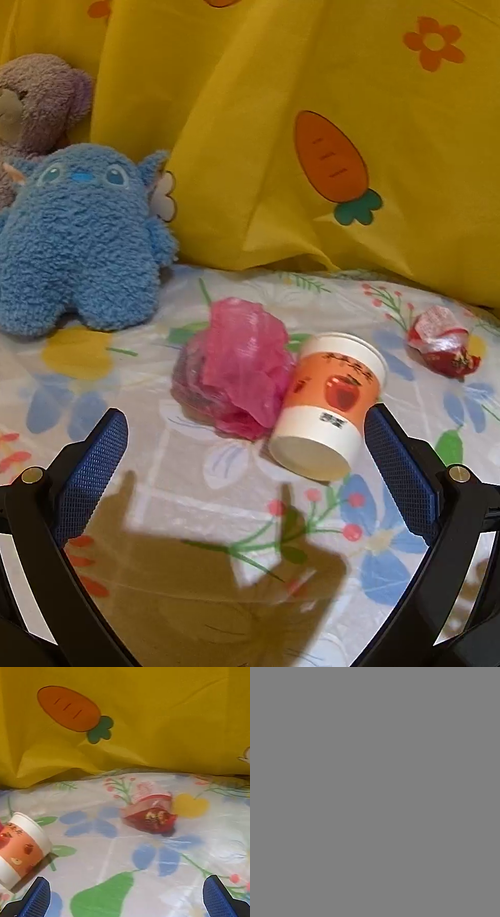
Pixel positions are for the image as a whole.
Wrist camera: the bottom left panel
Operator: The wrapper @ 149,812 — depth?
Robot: 30.1 cm
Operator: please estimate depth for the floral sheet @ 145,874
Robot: 24.9 cm
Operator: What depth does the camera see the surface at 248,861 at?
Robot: 24.2 cm
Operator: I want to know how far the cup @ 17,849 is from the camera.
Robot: 22.6 cm
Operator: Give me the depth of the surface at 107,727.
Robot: 42.8 cm
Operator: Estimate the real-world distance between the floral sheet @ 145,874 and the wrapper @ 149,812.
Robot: 8.8 cm
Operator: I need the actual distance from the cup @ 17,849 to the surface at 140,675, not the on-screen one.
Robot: 31.0 cm
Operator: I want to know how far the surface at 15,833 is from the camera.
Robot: 23.5 cm
